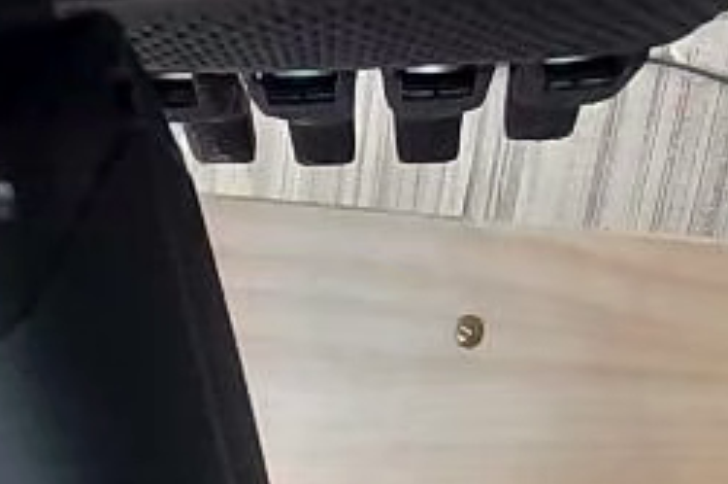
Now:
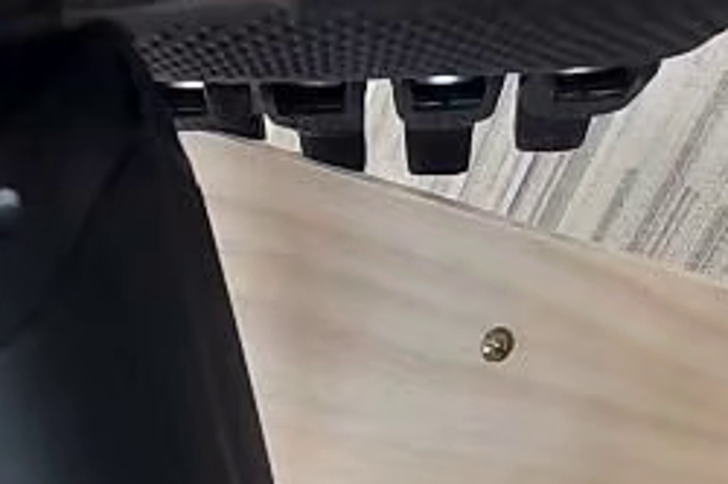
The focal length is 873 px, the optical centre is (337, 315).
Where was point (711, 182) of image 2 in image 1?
[624, 217]
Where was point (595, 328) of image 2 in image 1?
[548, 292]
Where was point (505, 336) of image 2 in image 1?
[469, 319]
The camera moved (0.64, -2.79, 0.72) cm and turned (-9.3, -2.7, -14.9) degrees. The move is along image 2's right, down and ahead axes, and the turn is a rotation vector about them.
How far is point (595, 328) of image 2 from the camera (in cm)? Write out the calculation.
In image 1: (548, 292)
Lens distortion: small
With the camera's turn undone = (548, 292) rotated by (9.3, 2.7, 14.9) degrees = (612, 211)
Disparity in y = 211 - 328 = -117 px
Pixels from centre = 211 - 315 = -104 px
Depth = (focal length * move down - pixels from centre * move ahead) / disparity = (873 * (-2.79) - (-104) * 0.72) / (-117) = (-2435.67 - (-74.88)) / (-117) = -2360.79 / (-117) = 20.2 cm
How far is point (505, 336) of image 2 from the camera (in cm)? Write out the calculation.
In image 1: (469, 319)
Lens distortion: small
With the camera's turn undone = (469, 319) rotated by (9.3, 2.7, 14.9) degrees = (525, 217)
Disparity in y = 217 - 336 = -119 px
Pixels from centre = 217 - 315 = -98 px
Depth = (focal length * move down - pixels from centre * move ahead) / disparity = (873 * (-2.79) - (-98) * 0.72) / (-119) = (-2435.67 - (-70.56)) / (-119) = -2365.11 / (-119) = 19.9 cm
